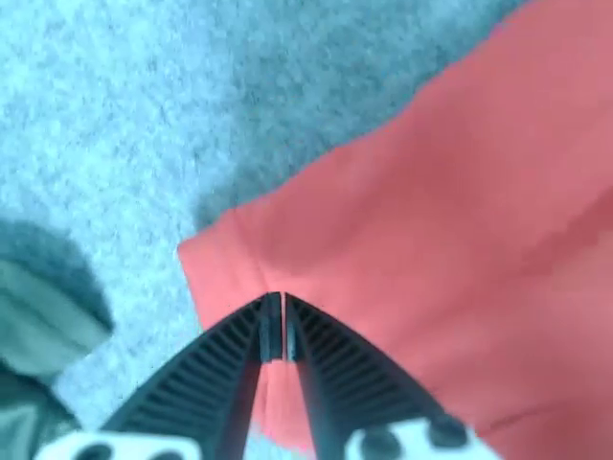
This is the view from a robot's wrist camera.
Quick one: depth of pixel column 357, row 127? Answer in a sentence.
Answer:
Along the camera's viewing axis, pixel column 357, row 127 is 15.6 centimeters out.
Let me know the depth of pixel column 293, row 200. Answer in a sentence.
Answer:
Pixel column 293, row 200 sits 15.4 centimeters from the camera.
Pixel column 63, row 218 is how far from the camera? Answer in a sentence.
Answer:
From where the picture was taken, pixel column 63, row 218 is about 17.3 centimeters away.
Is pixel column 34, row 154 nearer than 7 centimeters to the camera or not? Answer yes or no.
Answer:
No
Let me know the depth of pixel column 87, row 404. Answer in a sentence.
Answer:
Relative to the camera, pixel column 87, row 404 sits at a depth of 19.1 centimeters.
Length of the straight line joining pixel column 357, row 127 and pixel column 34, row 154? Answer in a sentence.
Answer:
Measured in 3D, the distance from pixel column 357, row 127 to pixel column 34, row 154 is 12.5 centimeters.
